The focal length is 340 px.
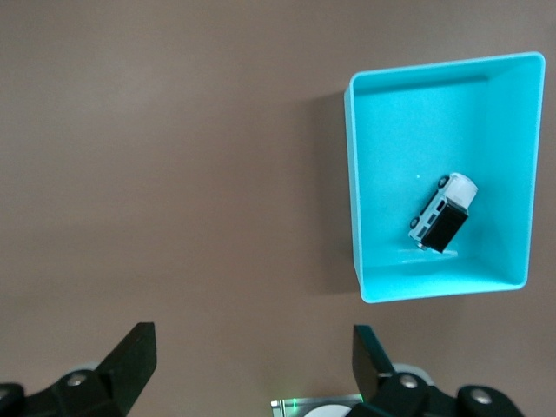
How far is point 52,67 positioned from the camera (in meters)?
0.510

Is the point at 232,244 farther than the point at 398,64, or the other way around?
the point at 232,244

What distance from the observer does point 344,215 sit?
1.849 ft

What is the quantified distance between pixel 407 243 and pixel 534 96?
0.274 m

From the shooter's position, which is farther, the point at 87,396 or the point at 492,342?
the point at 492,342

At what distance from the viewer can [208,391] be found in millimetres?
653

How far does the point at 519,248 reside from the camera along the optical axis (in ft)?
1.605

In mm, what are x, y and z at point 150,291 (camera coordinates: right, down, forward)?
(-232, 146, 601)

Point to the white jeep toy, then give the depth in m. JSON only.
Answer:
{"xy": [444, 214], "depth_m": 0.510}

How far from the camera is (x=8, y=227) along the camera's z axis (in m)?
0.574

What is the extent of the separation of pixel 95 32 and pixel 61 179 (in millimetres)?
238

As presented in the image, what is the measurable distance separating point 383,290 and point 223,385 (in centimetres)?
37.1

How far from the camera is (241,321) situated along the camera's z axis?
2.014 feet

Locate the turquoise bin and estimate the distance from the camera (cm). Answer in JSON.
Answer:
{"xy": [354, 174], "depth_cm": 46.3}

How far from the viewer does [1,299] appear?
608mm

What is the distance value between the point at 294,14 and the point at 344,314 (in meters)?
0.499

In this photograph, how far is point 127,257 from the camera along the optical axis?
585 mm

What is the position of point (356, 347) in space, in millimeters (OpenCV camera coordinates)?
(32, 58, 142)

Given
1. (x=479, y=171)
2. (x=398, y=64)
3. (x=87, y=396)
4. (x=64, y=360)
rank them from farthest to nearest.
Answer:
(x=64, y=360)
(x=479, y=171)
(x=398, y=64)
(x=87, y=396)
